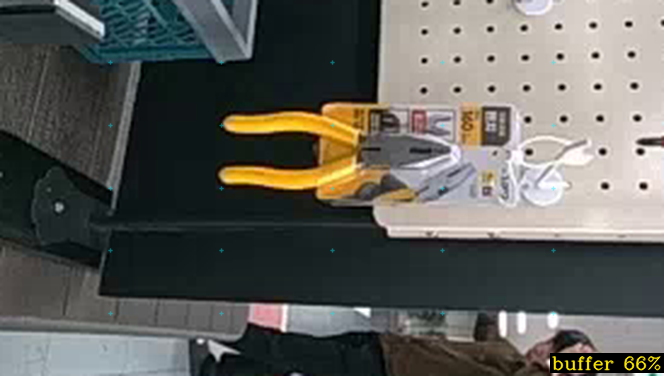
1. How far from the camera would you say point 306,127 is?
It's roughly 36.2 cm from the lens.
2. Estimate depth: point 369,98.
52.8 cm or so.
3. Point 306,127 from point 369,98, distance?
Around 18.1 cm.
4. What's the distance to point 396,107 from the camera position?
About 36.3 cm from the camera.
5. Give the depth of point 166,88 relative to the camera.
I'd say 56.7 cm.
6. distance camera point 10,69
Close to 41.6 cm.
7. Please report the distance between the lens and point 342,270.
Estimated at 46.0 cm.
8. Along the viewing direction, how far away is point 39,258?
Maybe 43.7 cm.
